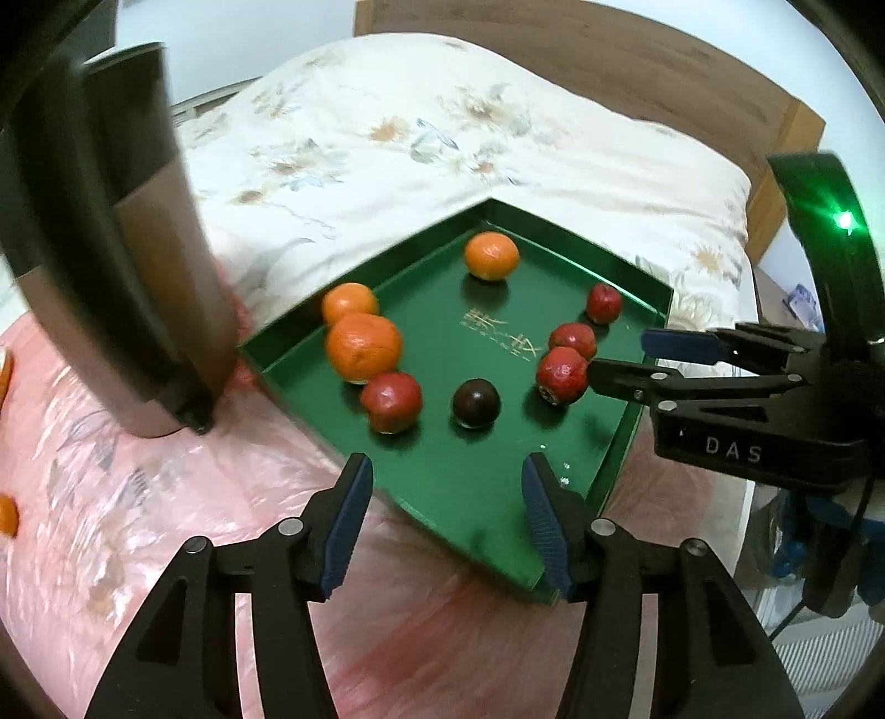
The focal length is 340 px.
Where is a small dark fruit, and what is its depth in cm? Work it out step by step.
Location: (474, 400)
Edges: (453, 415), (498, 393)
Apparent size = sqrt((498 - 453)^2 + (415 - 393)^2) = 50 px
Actual size: about 2.8 cm
Depth = focal length * actual size / apparent size = 340 * 2.8 / 50 = 19.0 cm
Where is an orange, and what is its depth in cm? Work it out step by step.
Location: (364, 345)
Edges: (330, 360), (397, 330)
Apparent size = sqrt((397 - 330)^2 + (360 - 330)^2) = 73 px
Actual size: about 4.3 cm
Depth = focal length * actual size / apparent size = 340 * 4.3 / 73 = 20.0 cm
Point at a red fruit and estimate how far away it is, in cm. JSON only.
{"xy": [560, 378], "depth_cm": 19.2}
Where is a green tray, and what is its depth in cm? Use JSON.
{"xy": [453, 478], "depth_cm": 17.8}
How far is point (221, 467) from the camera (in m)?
0.163
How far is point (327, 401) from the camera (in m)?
0.199
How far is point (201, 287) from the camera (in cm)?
16.9
